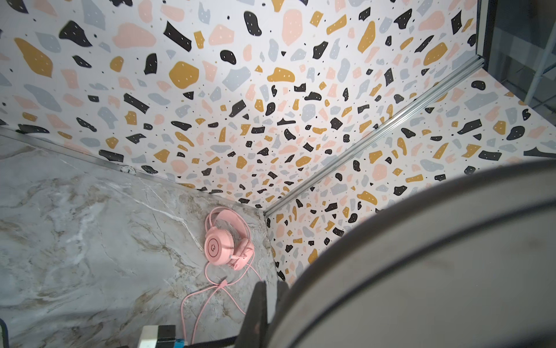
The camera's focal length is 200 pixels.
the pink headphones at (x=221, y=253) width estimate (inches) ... 6
